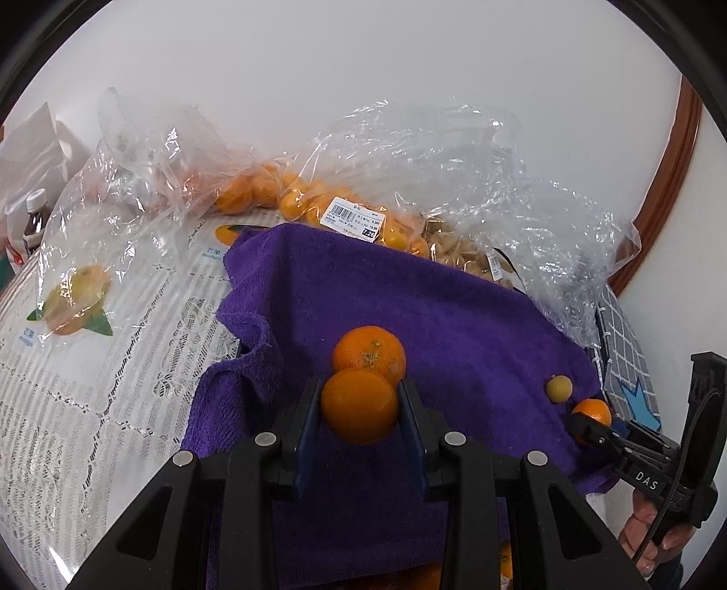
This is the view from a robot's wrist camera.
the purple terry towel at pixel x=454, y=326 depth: 0.236m.
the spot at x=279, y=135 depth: 0.284m.
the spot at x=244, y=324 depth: 0.115m.
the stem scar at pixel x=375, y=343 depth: 0.146m.
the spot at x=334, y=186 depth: 0.275m.
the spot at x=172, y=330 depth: 0.144m.
